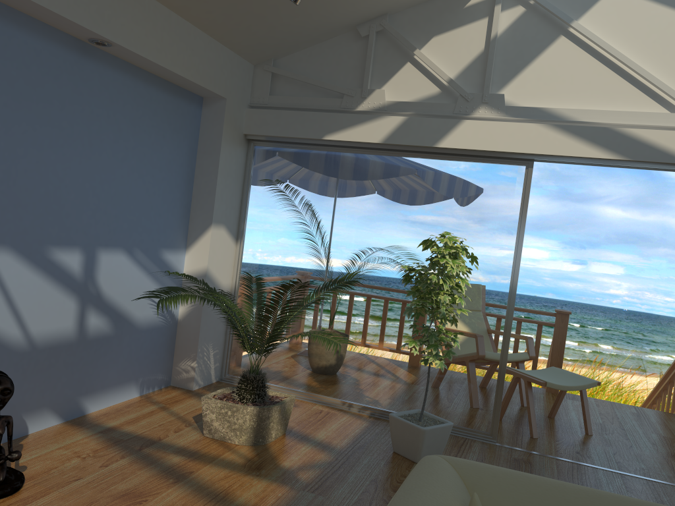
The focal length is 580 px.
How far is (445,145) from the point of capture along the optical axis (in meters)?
4.09

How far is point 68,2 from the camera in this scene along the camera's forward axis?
2871mm

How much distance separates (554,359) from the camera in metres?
5.77

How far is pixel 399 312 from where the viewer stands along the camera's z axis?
4.32m

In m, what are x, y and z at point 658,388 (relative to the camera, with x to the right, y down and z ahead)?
(3.70, 1.56, 6.74)

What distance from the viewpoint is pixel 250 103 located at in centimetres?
465

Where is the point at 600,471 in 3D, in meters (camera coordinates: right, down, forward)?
(1.69, 1.41, 3.76)

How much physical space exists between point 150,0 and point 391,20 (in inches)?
69.4

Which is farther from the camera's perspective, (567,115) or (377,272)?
(377,272)

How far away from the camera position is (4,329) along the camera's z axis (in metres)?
3.00

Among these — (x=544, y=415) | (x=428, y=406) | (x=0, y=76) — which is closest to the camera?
(x=0, y=76)

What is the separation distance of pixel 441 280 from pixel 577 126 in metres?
1.44

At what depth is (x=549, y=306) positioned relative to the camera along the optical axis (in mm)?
10113

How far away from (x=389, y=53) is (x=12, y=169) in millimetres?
2678

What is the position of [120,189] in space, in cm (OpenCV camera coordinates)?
(-136, -40, 368)

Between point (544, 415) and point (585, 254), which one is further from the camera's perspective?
point (585, 254)

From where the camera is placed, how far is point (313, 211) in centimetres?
455

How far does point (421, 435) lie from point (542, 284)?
7.37 meters

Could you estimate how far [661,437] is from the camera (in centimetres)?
471

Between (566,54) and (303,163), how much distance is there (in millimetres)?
2022

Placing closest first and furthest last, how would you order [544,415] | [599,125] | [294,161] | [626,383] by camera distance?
1. [599,125]
2. [294,161]
3. [544,415]
4. [626,383]

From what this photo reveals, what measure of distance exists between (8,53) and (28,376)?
168 centimetres
